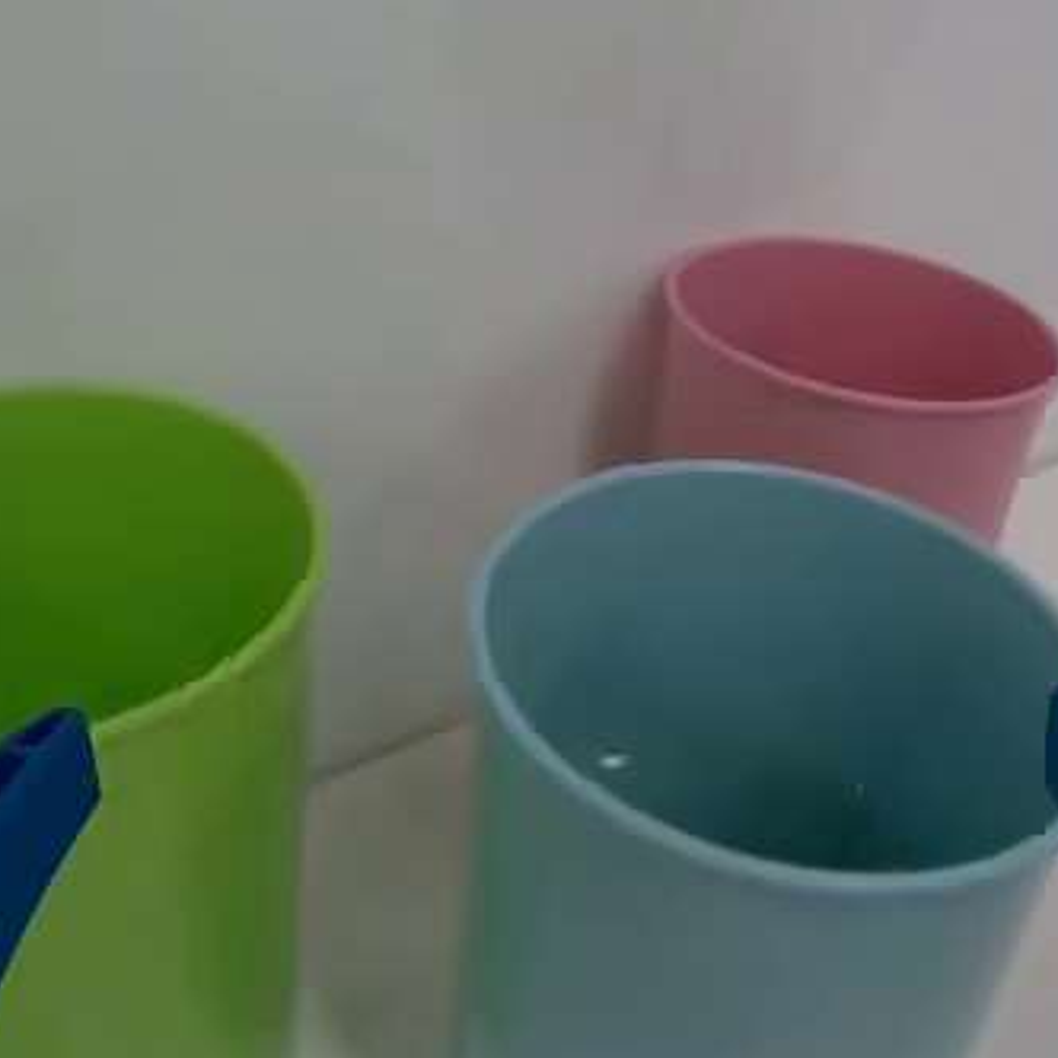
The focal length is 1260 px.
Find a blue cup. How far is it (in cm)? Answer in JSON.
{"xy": [747, 887], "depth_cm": 25.4}
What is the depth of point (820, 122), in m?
0.563
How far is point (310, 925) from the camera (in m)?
0.490
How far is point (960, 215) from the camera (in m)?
0.660
